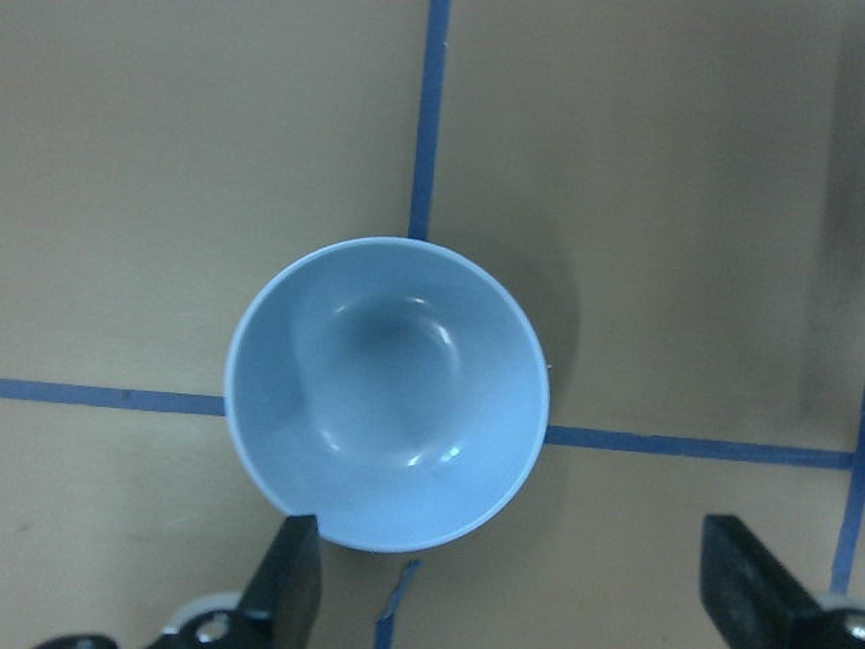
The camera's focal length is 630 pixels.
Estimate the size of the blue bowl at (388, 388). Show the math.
Real span ≈ 13.6 cm
Edges: (226, 394), (548, 394)
Span in the image = 548 - 226 = 322 px
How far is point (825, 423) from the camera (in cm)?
32.6
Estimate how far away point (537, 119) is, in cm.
30.5
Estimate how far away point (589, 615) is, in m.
0.337
